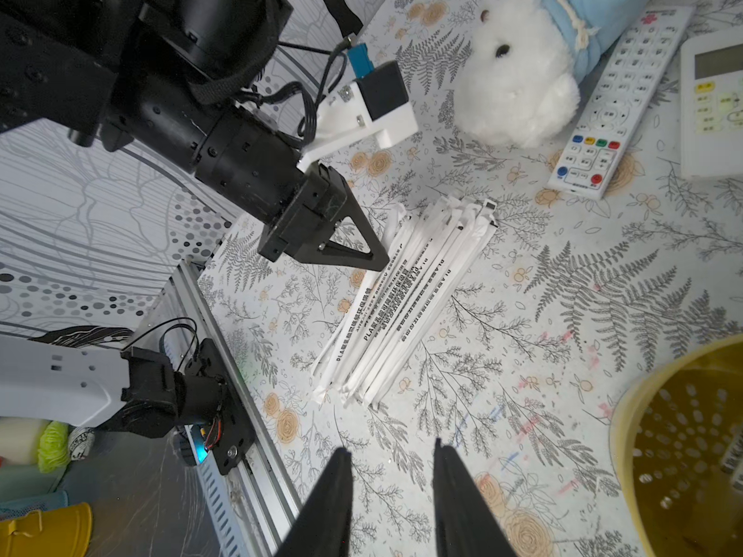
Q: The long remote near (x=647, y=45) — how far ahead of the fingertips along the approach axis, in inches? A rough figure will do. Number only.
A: 11
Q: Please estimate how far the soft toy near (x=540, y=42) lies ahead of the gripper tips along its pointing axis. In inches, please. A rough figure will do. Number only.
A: 11
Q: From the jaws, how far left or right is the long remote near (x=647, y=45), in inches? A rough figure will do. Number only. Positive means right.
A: +9
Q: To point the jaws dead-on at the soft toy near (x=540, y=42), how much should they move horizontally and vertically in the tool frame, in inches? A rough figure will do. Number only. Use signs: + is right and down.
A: [+5, -5]
